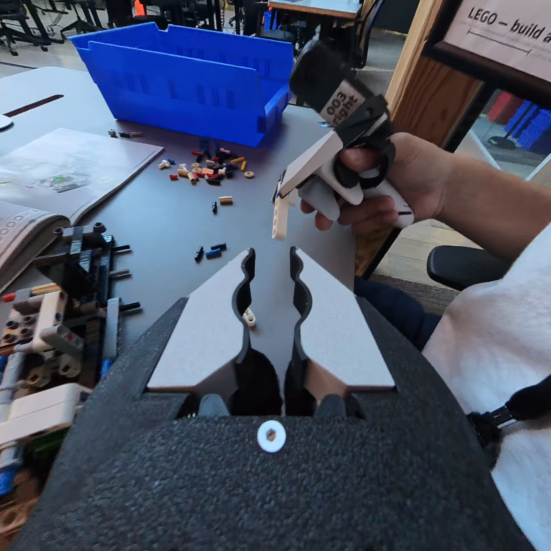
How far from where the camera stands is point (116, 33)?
383 millimetres

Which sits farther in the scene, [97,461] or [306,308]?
[306,308]

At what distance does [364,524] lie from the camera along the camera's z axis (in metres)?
0.039

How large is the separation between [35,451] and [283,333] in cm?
15.3

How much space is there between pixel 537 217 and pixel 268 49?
49.9cm

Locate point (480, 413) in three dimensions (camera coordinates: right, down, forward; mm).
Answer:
(164, 110, 185)

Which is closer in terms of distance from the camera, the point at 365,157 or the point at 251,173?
the point at 365,157

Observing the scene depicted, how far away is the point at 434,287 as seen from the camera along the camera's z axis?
1.167 meters

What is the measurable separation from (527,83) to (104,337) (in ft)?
2.048

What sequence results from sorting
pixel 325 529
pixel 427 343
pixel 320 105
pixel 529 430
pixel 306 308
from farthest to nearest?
pixel 427 343 > pixel 320 105 > pixel 529 430 > pixel 306 308 > pixel 325 529

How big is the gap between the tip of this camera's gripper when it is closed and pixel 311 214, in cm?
15.7

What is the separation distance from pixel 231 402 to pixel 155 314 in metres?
0.097

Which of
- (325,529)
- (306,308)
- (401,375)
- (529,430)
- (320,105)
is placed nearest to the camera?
(325,529)

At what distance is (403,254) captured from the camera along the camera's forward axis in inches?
51.24

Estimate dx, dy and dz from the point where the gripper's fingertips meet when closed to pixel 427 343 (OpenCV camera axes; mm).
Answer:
(202, 105, 155)

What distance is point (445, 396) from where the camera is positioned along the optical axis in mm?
61

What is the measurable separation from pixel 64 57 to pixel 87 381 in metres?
4.990

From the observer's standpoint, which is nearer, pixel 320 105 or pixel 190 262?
pixel 190 262

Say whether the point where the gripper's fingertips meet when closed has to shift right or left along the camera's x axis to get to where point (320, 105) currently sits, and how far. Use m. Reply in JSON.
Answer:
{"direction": "right", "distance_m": 0.049}

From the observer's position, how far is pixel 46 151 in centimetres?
32.6

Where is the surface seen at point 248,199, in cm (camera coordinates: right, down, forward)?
(-3.5, -9.8, 29.9)

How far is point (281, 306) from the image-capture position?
0.684ft

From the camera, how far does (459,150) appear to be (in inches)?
88.72

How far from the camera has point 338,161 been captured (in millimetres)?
185

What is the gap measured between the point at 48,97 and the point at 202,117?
34.5cm

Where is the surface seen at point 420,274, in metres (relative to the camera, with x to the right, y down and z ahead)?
(0.765, -0.005, 1.219)

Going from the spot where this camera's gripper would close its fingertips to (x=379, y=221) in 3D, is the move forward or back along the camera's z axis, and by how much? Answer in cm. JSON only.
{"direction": "forward", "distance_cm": 8.7}
